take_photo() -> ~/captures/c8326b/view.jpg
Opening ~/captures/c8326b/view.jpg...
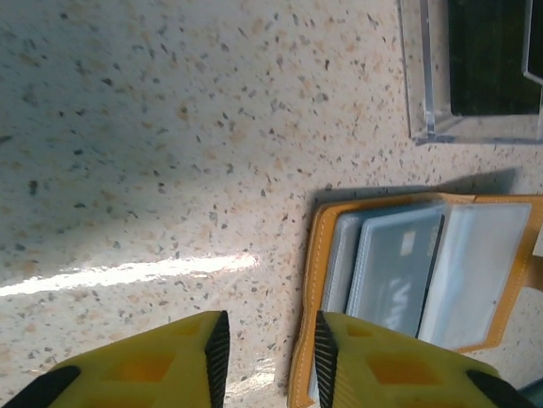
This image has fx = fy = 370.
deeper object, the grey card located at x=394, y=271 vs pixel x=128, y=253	The grey card located at x=394, y=271.
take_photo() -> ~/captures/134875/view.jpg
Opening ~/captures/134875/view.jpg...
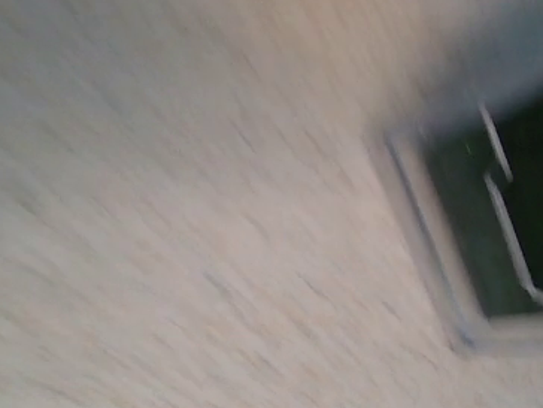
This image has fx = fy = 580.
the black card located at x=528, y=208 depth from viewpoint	0.229 m.
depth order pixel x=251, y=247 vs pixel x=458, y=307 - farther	Pixel x=458, y=307.
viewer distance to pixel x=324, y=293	0.230 m.
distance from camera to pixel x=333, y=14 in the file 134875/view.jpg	0.237 m.
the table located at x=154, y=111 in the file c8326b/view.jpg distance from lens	0.109 m.
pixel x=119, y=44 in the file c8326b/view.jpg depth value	0.099 m.
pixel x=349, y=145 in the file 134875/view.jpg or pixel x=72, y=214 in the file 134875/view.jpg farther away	Pixel x=349, y=145 in the file 134875/view.jpg.
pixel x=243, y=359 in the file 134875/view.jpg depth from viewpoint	0.212 m.
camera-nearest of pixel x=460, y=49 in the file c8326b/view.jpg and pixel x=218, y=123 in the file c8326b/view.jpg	Pixel x=218, y=123 in the file c8326b/view.jpg.
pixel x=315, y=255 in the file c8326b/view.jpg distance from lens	0.151 m.
